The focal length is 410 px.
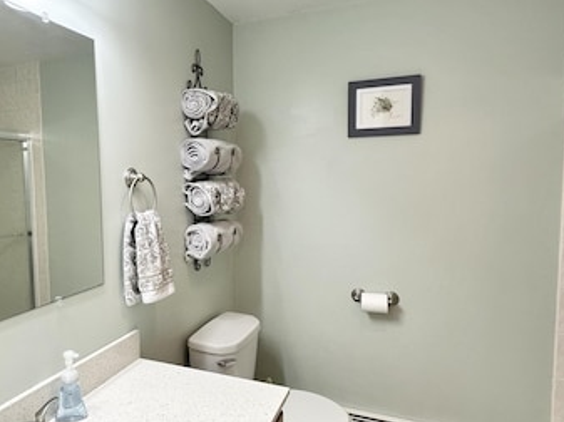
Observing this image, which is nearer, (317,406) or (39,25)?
(39,25)

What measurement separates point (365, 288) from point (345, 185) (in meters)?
0.53

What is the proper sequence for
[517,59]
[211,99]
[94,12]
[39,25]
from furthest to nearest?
[517,59] > [211,99] > [94,12] > [39,25]

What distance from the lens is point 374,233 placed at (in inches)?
85.6

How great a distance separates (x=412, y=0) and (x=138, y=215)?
5.30ft

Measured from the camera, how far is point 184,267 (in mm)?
1768

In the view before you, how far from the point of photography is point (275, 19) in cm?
221

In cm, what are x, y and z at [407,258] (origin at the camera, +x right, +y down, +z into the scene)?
(56, 23, 215)

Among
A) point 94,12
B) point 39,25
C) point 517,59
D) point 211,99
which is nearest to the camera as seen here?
point 39,25

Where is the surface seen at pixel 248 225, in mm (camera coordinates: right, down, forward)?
(-222, 79, 2320)

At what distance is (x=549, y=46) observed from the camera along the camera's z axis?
1.99m

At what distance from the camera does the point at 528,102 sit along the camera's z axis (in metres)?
2.02

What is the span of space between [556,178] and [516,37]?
62cm

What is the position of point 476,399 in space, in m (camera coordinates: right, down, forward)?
(0.85, 0.88, 2.15)

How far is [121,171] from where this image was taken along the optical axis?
133 centimetres

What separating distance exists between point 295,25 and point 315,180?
2.62 feet

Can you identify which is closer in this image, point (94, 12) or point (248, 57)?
point (94, 12)

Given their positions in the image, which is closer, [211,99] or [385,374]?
[211,99]

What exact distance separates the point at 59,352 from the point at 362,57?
1854mm

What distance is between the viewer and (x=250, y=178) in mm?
2288

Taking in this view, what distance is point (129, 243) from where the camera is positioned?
4.35 feet

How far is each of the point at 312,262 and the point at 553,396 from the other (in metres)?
1.16

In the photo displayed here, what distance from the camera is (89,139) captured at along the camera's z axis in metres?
1.17
